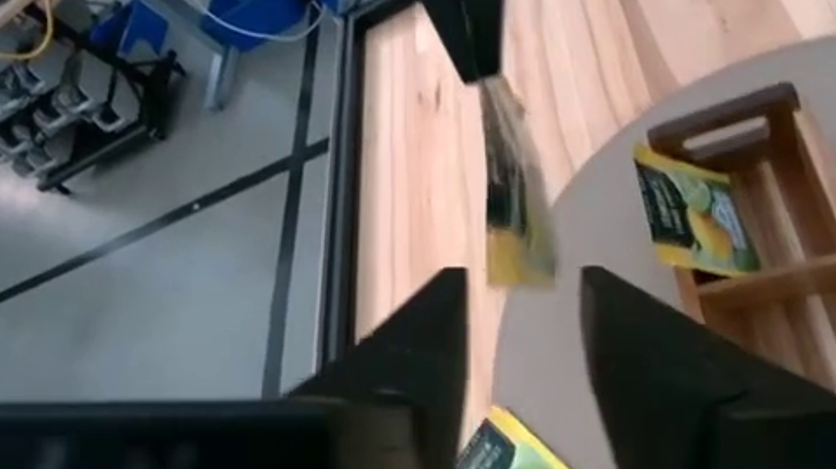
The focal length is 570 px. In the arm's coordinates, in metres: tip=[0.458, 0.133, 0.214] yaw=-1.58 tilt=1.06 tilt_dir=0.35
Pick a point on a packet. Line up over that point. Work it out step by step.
Packet: pixel (510, 210)
Spot straight below the gripper: (752, 462)
Gap right in the picture ≈ -0.001 m
Gap up in the picture ≈ 0.018 m
Picture right, in the arm's axes = (cos(yaw), sin(yaw)) = (cos(-1.58), sin(-1.58)) = (-0.009, -1.000)
Picture up, in the arm's axes = (-sin(yaw), cos(yaw)) = (1.000, -0.009)
Move = gap right × picture right + gap up × picture up = -0.001 × (-0.009, -1.000) + 0.018 × (1.000, -0.009) = (0.018, 0.001) m
Goal = tip + move = (0.458, 0.133) + (0.018, 0.001) = (0.476, 0.134) m
Length of the move = √(0.018² + 0.001²) = 0.018 m
Lined up to begin with (within 0.02 m)? 0.018 < 0.02, so yes
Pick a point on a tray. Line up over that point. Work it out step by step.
Tray: pixel (786, 210)
Spot straight below the gripper: (752, 462)
Gap right in the picture ≈ 0.049 m
Gap up in the picture ≈ 0.112 m
Picture right, in the arm's axes = (cos(yaw), sin(yaw)) = (cos(-1.58), sin(-1.58)) = (-0.009, -1.000)
Picture up, in the arm's axes = (-sin(yaw), cos(yaw)) = (1.000, -0.009)
Move = gap right × picture right + gap up × picture up = 0.049 × (-0.009, -1.000) + 0.112 × (1.000, -0.009) = (0.112, -0.050) m
Goal = tip + move = (0.458, 0.133) + (0.112, -0.050) = (0.570, 0.083) m
Length of the move = √(0.112² + (-0.050)²) = 0.123 m
Lined up to begin with (within 0.02 m)? 0.123 ≥ 0.02, so no
